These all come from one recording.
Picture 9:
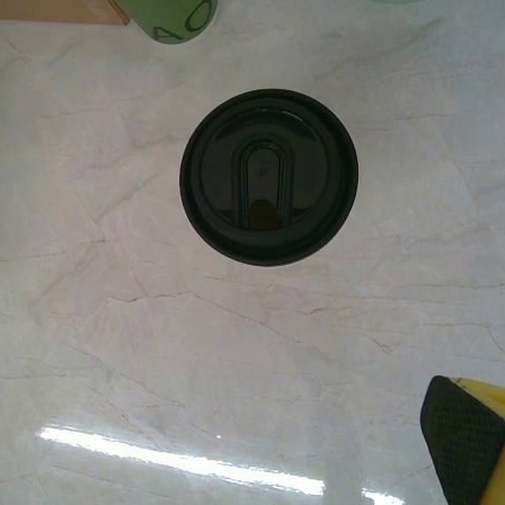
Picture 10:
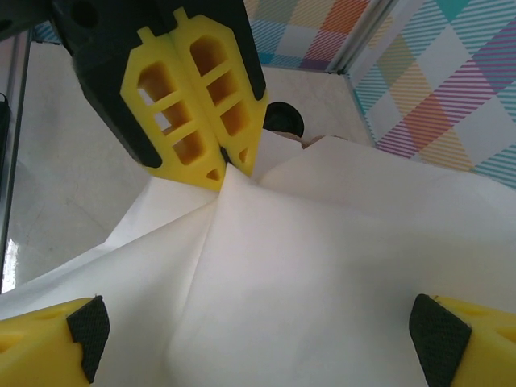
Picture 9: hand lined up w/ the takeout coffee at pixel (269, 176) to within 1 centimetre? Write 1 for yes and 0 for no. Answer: 0
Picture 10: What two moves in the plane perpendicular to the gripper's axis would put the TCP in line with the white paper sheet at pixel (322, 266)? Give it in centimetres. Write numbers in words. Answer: two centimetres right, zero centimetres up
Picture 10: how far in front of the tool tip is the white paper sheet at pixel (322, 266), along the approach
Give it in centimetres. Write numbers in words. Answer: two centimetres
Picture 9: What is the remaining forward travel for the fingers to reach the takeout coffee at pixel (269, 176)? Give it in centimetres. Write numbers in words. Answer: fourteen centimetres
